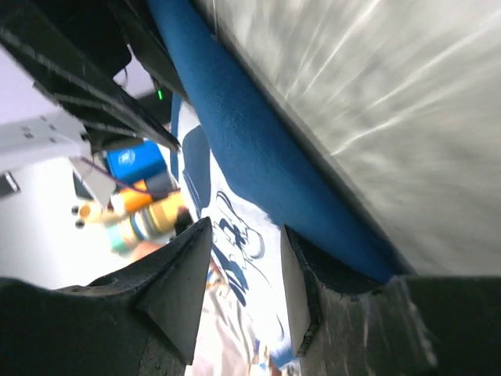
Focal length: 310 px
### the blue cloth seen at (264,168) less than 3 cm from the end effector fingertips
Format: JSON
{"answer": false}

